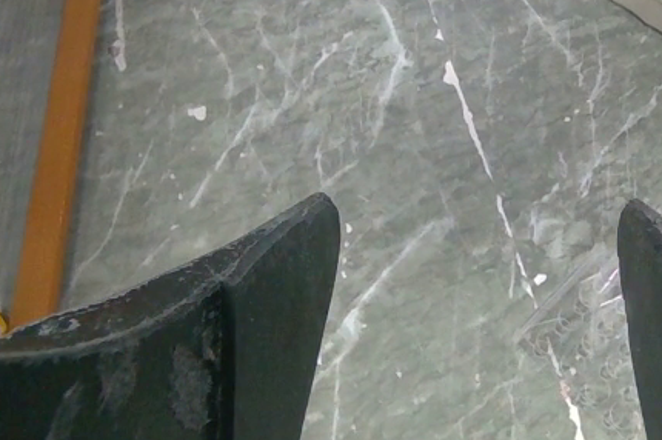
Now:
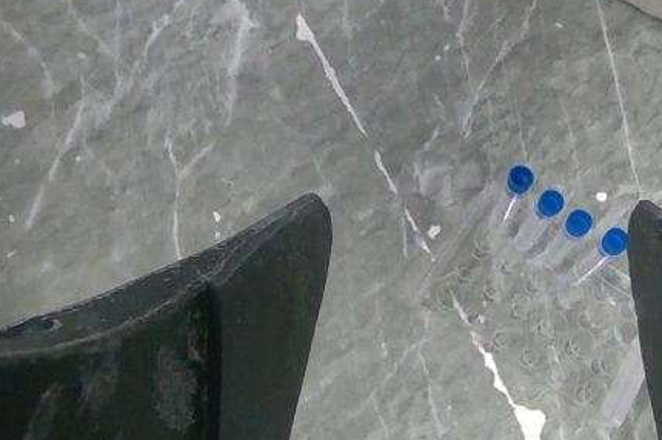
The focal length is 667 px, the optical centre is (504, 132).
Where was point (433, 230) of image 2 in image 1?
[539, 277]
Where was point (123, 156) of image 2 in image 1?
[279, 159]
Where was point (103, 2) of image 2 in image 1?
[286, 24]
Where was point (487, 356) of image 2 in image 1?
[572, 408]
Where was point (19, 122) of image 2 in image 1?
[201, 115]
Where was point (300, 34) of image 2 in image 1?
[447, 78]
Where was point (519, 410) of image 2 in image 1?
out of view
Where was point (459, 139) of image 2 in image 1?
[576, 197]
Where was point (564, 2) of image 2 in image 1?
out of view
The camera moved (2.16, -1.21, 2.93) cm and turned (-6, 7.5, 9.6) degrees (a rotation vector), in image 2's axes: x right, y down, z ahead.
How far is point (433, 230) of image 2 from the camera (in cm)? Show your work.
Same point in image 1: (539, 277)
Lens distortion: small
With the camera's turn undone = (539, 277) rotated by (6, -7.5, -9.6) degrees = (470, 205)
Shift in x = 470 - 433 = 37 px
Pixels from centre = 470 - 504 = -34 px
Depth = (focal length * move right - pixels from centre * move ahead) / shift = (667 * 2.16 - (-34) * 2.93) / 37 = (1440.72 - (-99.62)) / 37 = 1540.34 / 37 = 41.6 cm
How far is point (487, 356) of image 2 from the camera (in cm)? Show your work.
Same point in image 1: (572, 408)
Lens distortion: small
With the camera's turn undone = (572, 408) rotated by (6, -7.5, -9.6) degrees = (521, 320)
Shift in y = 320 - 356 = -36 px
Pixels from centre = 320 - 132 = 188 px
Depth = (focal length * move down - pixels from centre * move ahead) / shift = (667 * (-1.21) - 188 * 2.93) / (-36) = (-807.07 - 550.84) / (-36) = -1357.91 / (-36) = 37.7 cm
